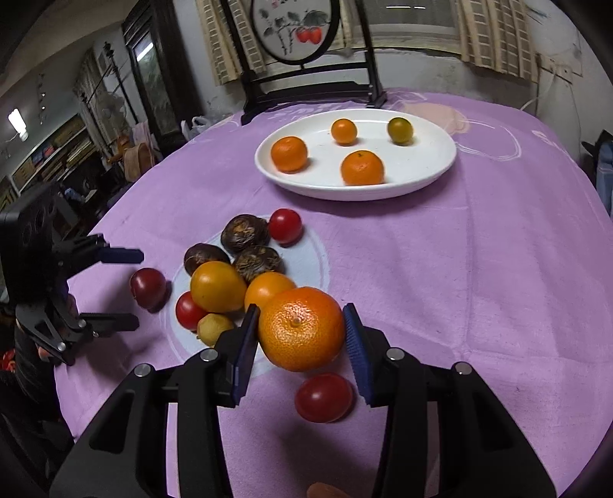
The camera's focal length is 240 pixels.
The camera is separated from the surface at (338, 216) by 218mm.
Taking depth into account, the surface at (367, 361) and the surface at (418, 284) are 100mm apart.
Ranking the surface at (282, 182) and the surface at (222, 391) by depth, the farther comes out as the surface at (282, 182).
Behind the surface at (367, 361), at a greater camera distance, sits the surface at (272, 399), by 50mm.
